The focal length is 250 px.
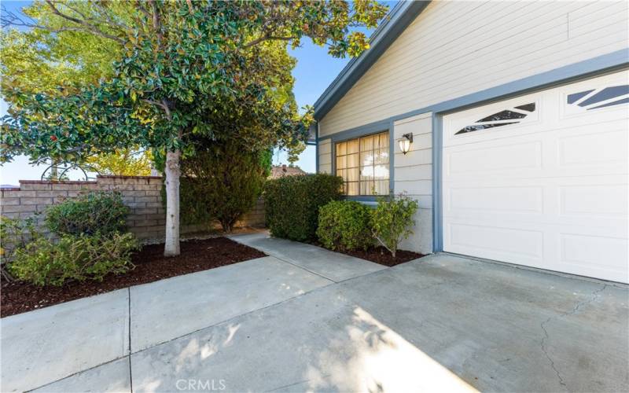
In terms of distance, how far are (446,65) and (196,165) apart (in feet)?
18.9

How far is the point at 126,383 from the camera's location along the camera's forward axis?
1.63 metres

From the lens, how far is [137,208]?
19.1 ft

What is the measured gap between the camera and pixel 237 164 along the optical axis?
6.61 metres

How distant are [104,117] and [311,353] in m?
4.07

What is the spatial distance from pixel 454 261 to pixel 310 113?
4153 mm

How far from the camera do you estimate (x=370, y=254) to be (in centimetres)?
462

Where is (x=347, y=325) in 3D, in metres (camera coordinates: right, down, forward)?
(0.30, 1.17, 2.26)

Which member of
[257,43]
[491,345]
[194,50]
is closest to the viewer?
[491,345]

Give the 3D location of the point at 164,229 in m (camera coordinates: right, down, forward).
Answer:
(-3.74, 0.83, 6.23)

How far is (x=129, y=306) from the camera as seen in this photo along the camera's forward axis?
2705 mm

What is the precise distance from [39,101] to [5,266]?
233cm

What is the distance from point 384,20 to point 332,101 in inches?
81.3

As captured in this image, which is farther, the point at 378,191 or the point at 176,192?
the point at 378,191

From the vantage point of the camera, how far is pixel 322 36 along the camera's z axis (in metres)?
4.17

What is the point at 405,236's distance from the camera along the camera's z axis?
462 centimetres

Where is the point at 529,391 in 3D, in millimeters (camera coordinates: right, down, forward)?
(1318, 1192, 1529)

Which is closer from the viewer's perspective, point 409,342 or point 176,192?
point 409,342

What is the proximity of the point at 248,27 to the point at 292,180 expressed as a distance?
9.84 ft

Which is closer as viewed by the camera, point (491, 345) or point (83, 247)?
point (491, 345)

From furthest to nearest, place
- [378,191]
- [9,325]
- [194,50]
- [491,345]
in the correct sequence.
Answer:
[378,191], [194,50], [9,325], [491,345]

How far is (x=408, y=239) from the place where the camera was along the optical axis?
4.90m

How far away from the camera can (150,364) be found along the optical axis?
5.92 feet
